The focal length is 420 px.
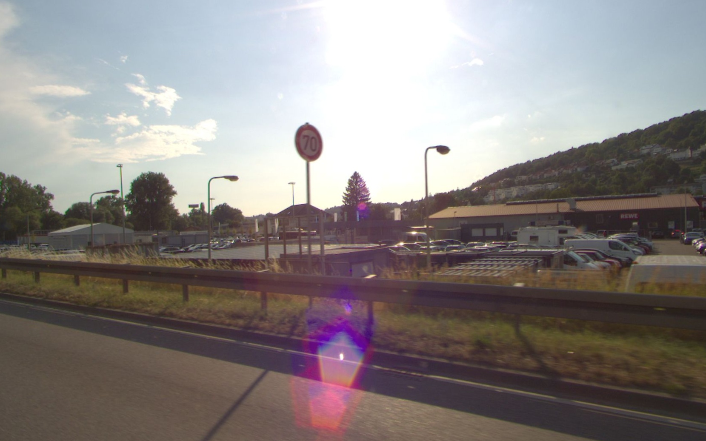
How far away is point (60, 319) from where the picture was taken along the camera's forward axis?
732 cm

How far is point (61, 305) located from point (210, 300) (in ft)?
10.5

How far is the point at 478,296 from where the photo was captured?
16.1 feet

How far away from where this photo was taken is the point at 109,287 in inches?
377

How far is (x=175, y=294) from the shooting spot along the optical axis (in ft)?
29.0

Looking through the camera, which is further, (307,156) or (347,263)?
(347,263)

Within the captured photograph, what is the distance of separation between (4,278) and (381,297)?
11944 mm

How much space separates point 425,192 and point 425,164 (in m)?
0.75

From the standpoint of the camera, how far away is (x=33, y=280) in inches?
441

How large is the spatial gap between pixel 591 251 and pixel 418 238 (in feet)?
96.4

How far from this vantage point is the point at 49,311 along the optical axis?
8.02 m

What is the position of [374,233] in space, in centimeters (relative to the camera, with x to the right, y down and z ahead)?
(303, 176, 6001)

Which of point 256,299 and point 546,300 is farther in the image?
point 256,299

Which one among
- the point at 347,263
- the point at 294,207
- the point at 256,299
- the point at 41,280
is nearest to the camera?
the point at 256,299

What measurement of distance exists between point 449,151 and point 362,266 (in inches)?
213

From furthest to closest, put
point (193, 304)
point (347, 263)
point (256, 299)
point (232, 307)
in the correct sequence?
point (347, 263) > point (256, 299) > point (193, 304) > point (232, 307)

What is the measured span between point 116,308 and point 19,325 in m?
1.40

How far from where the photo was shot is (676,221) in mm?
72779

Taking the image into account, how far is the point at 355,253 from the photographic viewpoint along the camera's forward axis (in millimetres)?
15465

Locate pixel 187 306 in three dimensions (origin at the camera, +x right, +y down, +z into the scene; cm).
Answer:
(-296, 148, 742)

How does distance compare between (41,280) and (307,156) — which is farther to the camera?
(41,280)

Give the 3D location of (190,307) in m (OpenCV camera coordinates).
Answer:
(-2.82, 1.46, 7.20)

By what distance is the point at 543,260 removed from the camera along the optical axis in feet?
49.3
